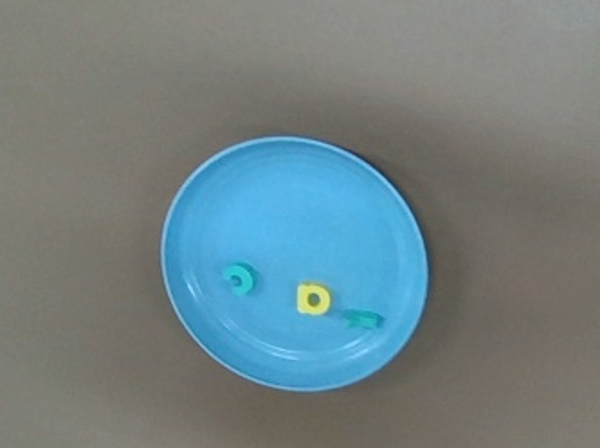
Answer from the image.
the point at [229, 191] distance from lens: 20.6 in
the point at [447, 389] distance to camera: 21.3 in
the point at [87, 155] depth from viewpoint: 21.6 in
distance from camera to the point at [103, 107]: 21.0 in
